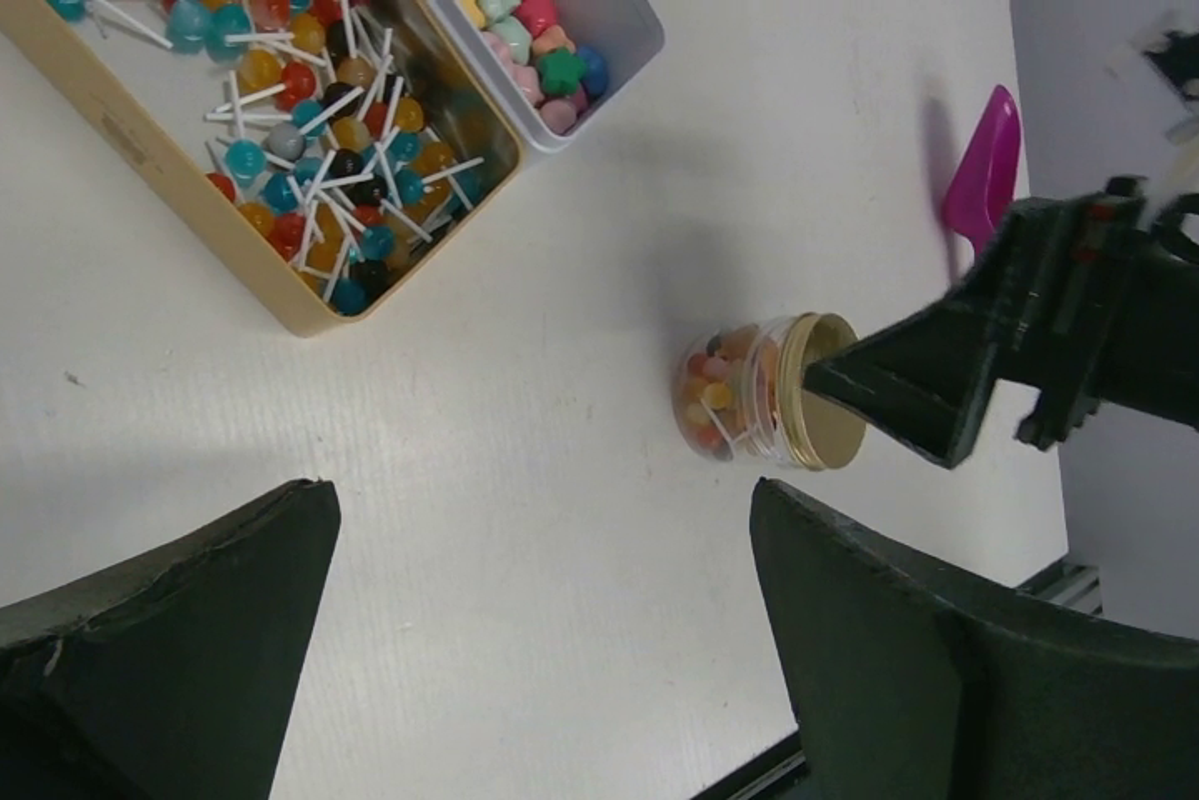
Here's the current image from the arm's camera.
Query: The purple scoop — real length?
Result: 3.9 inches
